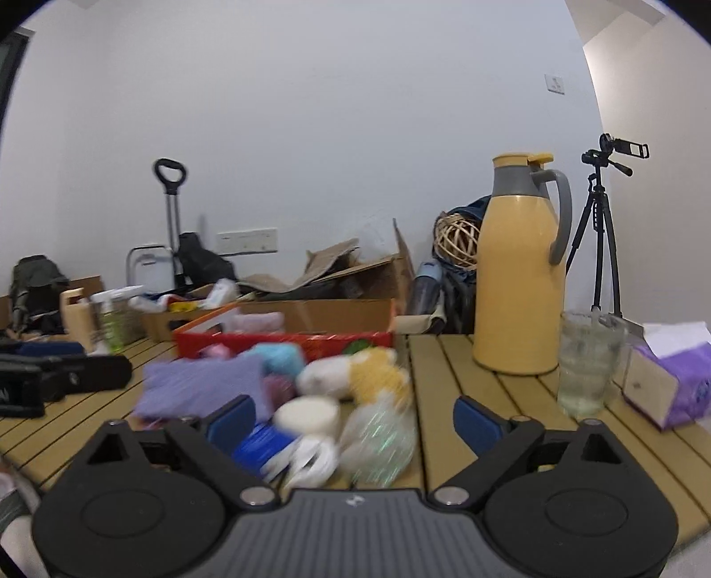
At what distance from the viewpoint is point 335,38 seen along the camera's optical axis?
3.155 ft

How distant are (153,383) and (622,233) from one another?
1.71m

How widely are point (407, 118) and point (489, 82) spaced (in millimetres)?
391

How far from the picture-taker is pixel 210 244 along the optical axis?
1.22 metres

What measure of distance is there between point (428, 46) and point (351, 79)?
1.161ft

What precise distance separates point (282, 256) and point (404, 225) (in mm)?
465

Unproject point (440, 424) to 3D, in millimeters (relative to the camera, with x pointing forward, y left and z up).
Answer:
(323, -86, -107)

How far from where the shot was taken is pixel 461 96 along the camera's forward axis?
0.99m

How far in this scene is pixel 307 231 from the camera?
46.27 inches

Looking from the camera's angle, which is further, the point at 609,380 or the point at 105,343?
the point at 105,343

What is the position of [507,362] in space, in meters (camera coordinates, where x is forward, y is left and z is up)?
(0.423, -0.209, -0.057)

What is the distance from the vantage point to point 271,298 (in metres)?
0.74

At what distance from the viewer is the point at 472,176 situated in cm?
106.8

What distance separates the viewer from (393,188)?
1.11 meters

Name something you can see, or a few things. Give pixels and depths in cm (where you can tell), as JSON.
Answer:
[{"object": "nearby glass", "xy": [586, 365]}, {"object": "desk", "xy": [449, 378], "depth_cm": 43.0}]

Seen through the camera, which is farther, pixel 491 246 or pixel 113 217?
pixel 113 217

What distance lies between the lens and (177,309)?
0.65 metres

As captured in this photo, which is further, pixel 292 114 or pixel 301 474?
pixel 292 114
